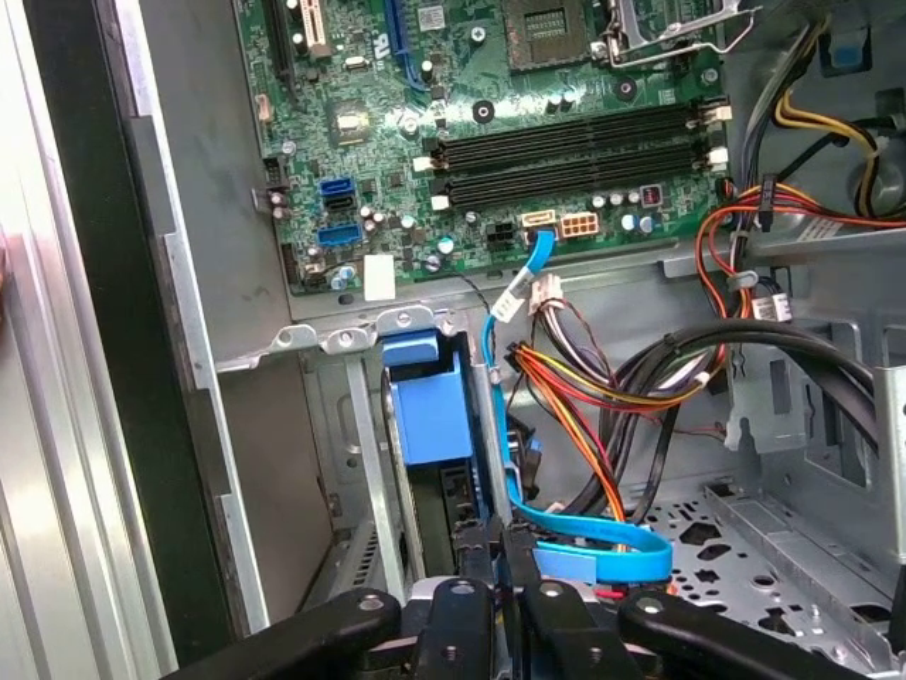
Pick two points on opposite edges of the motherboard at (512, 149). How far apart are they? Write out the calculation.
Physical size: about 24.9 cm
Endpoints: (261, 149), (725, 149)
Apparent size = 725 - 261 = 464 px
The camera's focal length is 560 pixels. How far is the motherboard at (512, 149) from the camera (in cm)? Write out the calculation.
Distance = focal length * physical size / apparent size = 560 * 24.9 / 464 = 30.1 cm
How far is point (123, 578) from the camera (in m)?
0.356
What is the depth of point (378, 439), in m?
0.185
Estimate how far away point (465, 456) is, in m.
0.181
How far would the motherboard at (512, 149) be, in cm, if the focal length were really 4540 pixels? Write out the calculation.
Distance = focal length * physical size / apparent size = 4540 * 24.9 / 464 = 243.6 cm
